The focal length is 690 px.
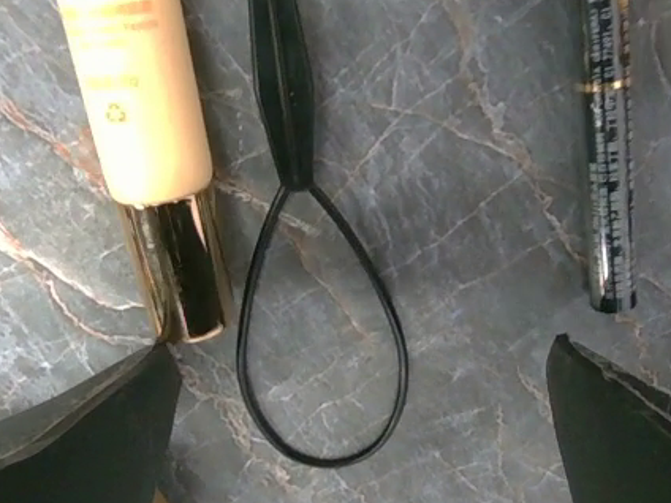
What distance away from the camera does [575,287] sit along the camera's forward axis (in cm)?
14.9

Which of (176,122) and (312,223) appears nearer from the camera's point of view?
(176,122)

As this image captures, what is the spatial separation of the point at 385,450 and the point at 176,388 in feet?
0.17

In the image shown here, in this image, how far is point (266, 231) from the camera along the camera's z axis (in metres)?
0.14

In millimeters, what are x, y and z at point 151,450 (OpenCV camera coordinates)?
(-35, 38, 131)

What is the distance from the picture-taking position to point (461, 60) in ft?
0.42

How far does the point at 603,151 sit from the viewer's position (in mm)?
126

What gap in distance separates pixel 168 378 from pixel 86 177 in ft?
0.14

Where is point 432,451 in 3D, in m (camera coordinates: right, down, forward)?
(0.024, 0.050, 0.167)

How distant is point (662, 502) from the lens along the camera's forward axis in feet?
0.29

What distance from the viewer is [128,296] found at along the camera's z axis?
0.484 feet

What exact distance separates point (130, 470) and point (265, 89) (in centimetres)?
7.3

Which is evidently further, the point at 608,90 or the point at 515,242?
the point at 515,242

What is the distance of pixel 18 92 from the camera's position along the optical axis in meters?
0.13

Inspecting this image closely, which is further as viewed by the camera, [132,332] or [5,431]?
[132,332]

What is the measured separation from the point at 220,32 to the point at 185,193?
30 mm

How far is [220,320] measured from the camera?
13.9cm

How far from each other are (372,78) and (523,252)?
0.05 m

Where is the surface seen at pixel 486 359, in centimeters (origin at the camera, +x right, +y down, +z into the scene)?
(3.5, 2.5, 15.6)

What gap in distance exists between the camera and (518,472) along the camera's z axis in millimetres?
170

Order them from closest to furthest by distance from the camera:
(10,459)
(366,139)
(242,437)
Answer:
(10,459)
(366,139)
(242,437)

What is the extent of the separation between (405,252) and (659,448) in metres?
0.07

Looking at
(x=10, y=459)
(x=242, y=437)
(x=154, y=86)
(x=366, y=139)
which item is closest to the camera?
(x=10, y=459)
